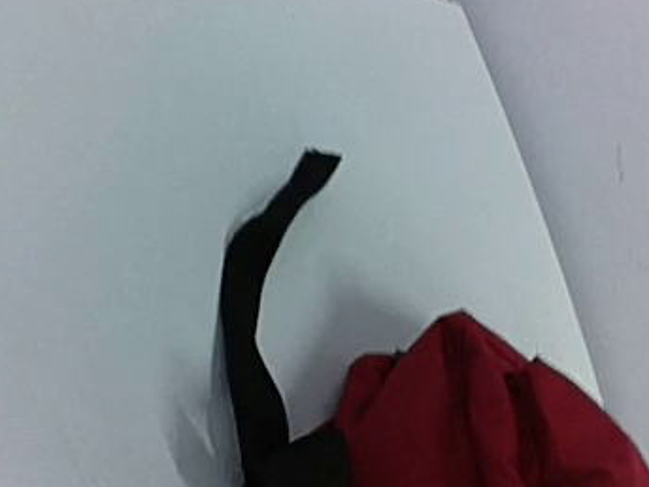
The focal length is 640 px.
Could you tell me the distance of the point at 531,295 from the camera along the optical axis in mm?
656

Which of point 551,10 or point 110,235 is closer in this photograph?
point 110,235

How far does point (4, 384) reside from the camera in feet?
0.762

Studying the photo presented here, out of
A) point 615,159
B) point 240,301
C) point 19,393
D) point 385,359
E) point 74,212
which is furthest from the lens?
point 615,159

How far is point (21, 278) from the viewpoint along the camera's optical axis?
0.252 meters

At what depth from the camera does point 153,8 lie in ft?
1.164

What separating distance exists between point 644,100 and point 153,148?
60.2 centimetres

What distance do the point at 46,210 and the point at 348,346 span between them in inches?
8.20

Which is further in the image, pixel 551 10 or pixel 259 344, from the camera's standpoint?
pixel 551 10

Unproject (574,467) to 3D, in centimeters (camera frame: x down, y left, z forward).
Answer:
(10.7, -11.6, 27.5)

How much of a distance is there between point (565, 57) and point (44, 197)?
0.660 m

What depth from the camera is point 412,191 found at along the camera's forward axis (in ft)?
1.723

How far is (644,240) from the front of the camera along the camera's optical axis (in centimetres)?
71.4

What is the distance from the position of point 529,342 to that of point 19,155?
0.509m

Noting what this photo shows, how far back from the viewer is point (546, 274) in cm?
70.7

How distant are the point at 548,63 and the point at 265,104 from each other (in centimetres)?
48.0

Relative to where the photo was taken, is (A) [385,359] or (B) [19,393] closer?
(B) [19,393]

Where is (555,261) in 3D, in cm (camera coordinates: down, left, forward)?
(2.4, -28.0, 74.6)

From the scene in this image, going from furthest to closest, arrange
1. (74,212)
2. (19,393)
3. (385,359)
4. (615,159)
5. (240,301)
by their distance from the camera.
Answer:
(615,159), (385,359), (240,301), (74,212), (19,393)

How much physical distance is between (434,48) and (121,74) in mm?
416

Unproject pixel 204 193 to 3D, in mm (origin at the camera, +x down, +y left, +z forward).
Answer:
(-27, 66, 348)

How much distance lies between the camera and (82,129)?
295 mm

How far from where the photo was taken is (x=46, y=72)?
287mm
